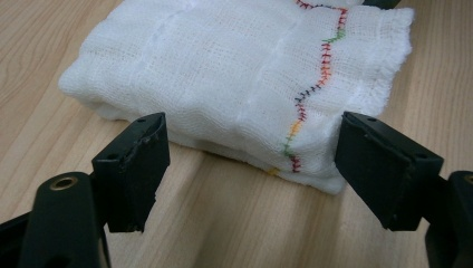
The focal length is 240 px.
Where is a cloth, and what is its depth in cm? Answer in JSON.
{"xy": [253, 69], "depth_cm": 10.5}
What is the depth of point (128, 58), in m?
0.111
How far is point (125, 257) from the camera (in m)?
0.100
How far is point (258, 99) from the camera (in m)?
0.101
